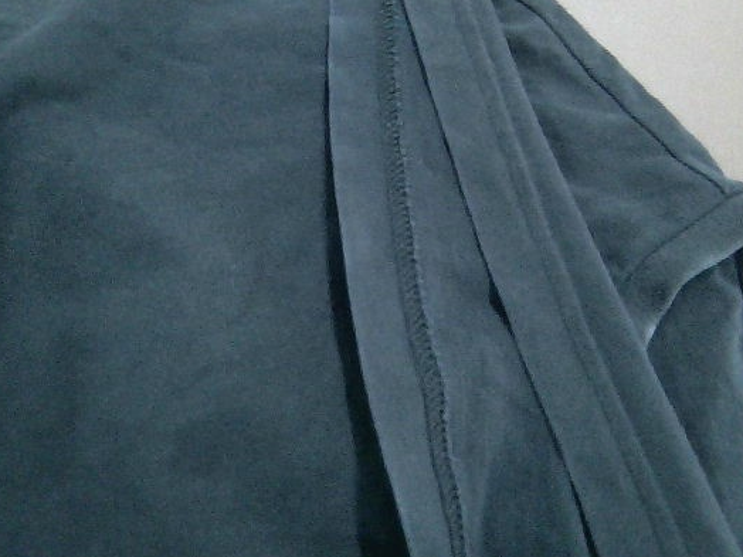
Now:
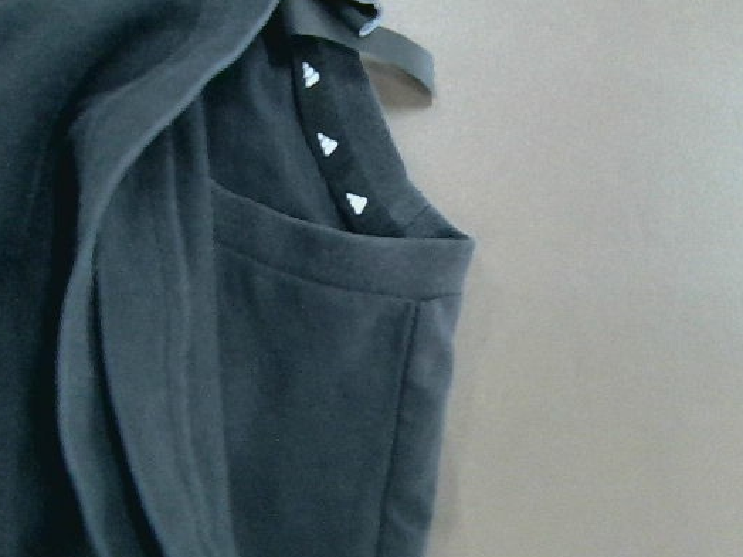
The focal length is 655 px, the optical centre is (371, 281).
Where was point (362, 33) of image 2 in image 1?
out of view
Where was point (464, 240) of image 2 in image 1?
out of view
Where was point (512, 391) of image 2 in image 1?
out of view
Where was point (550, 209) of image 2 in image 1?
out of view
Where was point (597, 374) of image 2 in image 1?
out of view
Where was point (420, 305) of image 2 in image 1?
out of view
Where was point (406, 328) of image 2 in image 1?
out of view
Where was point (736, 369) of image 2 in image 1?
out of view
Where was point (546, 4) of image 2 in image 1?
out of view
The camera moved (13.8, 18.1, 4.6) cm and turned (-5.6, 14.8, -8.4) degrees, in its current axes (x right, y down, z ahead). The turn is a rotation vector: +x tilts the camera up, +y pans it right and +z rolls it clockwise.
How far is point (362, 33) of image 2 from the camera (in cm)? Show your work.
Same point in image 1: out of view, so can't triangulate
Depth ~ 18.8 cm
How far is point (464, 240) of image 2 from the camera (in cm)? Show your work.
Same point in image 1: out of view, so can't triangulate
Depth ~ 18.4 cm
